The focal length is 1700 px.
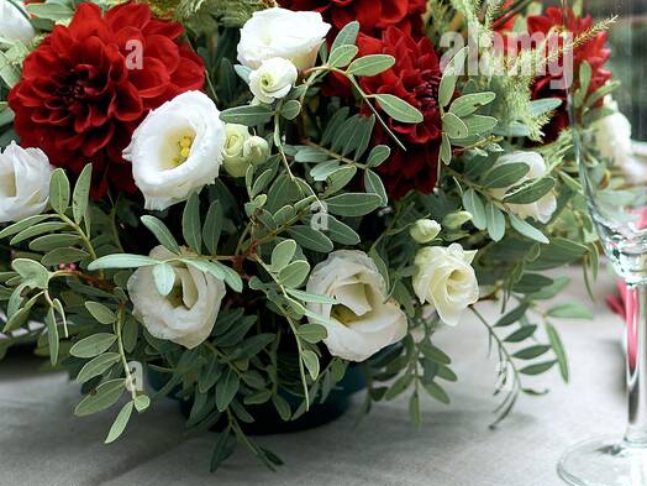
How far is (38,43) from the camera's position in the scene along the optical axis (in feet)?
3.30

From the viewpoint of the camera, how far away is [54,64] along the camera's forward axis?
3.08 feet

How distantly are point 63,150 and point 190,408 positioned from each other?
224mm

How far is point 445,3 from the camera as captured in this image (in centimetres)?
100

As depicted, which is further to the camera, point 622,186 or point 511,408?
point 511,408

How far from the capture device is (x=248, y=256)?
0.93 m

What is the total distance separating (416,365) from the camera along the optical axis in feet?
3.36

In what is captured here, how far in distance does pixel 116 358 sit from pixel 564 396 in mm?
318

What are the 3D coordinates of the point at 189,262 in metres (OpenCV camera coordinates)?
(-0.07, 0.01, 0.92)

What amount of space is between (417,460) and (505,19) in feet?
0.89

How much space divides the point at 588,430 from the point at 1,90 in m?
0.41

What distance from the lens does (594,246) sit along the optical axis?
105 cm

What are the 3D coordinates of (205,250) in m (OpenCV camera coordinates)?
(-0.06, 0.00, 0.93)

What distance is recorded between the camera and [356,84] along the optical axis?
3.01ft

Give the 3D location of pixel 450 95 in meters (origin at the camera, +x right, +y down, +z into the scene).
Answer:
(0.07, -0.08, 0.93)

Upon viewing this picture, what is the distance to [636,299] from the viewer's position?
98 cm

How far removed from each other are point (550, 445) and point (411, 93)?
25 cm

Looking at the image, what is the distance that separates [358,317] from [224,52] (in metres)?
0.18

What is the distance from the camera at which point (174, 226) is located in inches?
38.1
